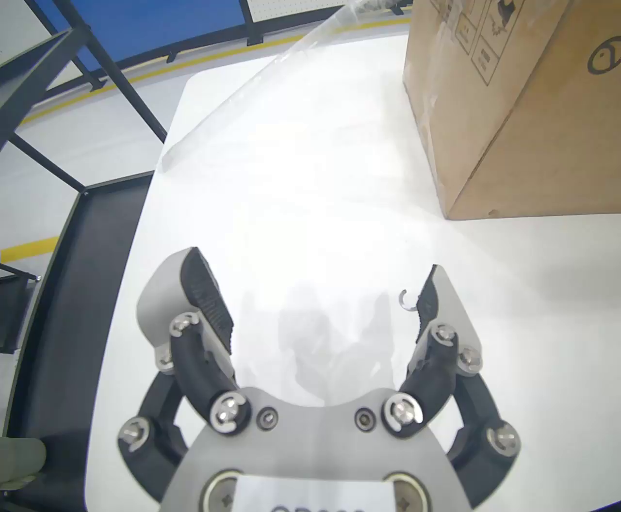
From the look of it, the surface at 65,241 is 56.6 cm from the camera.
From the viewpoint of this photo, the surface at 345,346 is 18.0 cm away.
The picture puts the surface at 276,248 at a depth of 22.4 cm.
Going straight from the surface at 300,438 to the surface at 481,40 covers 22.1 cm.
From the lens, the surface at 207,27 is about 170.1 cm away.
